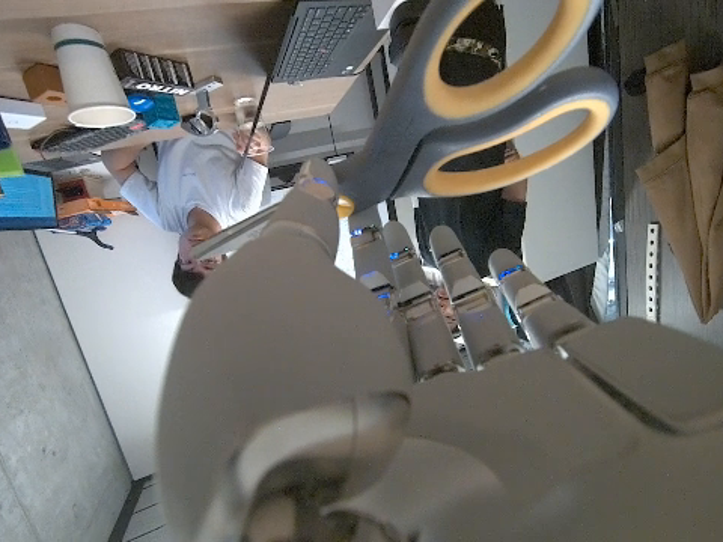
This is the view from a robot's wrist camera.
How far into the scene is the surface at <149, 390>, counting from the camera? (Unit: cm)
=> 202.8
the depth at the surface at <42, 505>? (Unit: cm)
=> 134.3
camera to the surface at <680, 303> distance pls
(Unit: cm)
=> 144.7
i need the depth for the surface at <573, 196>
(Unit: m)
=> 1.690
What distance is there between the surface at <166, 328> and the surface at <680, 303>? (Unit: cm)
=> 263.0
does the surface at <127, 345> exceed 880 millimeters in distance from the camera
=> yes
